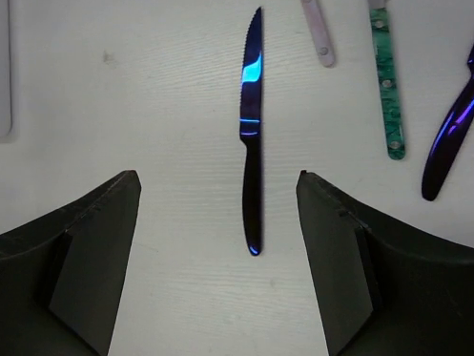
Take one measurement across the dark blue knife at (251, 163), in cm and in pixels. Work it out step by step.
True span: about 20.2 cm
Edges: (251, 21), (251, 253)
Apparent span = 253 - 21 = 232 px
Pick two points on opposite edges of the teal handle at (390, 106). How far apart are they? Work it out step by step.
True span: about 11.4 cm
Edges: (378, 8), (397, 159)
Apparent span = sqrt((397 - 378)^2 + (159 - 8)^2) = 152 px
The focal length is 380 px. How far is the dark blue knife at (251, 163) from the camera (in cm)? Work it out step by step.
Distance from the camera = focal length * true span / apparent span = 380 * 20.2 / 232 = 33.1 cm
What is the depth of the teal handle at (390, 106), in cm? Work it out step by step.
Distance from the camera = focal length * true span / apparent span = 380 * 11.4 / 152 = 28.5 cm
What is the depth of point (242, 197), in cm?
33.1
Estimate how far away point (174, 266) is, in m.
0.361
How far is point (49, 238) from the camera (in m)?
0.080
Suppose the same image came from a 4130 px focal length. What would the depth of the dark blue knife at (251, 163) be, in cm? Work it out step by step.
Distance from the camera = focal length * true span / apparent span = 4130 * 20.2 / 232 = 359.6 cm
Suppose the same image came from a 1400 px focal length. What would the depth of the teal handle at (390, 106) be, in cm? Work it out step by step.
Distance from the camera = focal length * true span / apparent span = 1400 * 11.4 / 152 = 105.0 cm
